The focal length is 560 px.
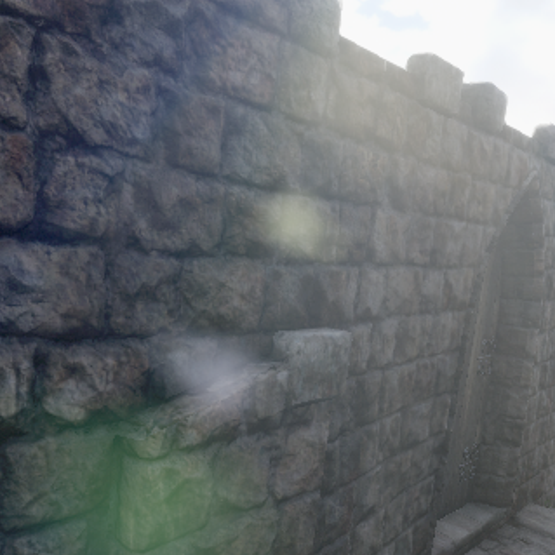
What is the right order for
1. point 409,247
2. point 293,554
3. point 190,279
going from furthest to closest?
1. point 409,247
2. point 293,554
3. point 190,279

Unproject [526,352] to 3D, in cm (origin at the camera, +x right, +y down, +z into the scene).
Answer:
(311, 94, 705)

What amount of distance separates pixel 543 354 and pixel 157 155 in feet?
21.6

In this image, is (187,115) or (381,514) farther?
(381,514)

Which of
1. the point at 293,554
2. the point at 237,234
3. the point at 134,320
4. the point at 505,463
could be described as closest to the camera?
the point at 134,320

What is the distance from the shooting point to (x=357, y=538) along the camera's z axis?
14.5ft

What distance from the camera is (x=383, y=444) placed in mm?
4618

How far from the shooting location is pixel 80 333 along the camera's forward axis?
242 centimetres

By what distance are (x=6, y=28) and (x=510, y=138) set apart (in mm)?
4898

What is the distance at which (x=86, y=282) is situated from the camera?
242 centimetres

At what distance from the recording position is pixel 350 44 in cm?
352

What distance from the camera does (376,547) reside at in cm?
475

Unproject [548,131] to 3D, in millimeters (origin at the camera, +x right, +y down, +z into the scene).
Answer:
(3039, -1634, 6387)

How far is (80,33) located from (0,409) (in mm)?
1567

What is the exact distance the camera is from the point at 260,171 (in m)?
3.09

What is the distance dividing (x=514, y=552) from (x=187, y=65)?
658cm

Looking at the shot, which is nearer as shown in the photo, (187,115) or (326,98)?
(187,115)

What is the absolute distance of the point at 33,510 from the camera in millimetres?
2341

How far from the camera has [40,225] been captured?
7.36ft

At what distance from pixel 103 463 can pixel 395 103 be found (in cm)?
303

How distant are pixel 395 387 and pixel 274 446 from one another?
1899mm

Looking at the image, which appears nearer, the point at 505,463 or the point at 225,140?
the point at 225,140

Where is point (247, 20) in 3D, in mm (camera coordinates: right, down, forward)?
(-158, -1338, 2926)
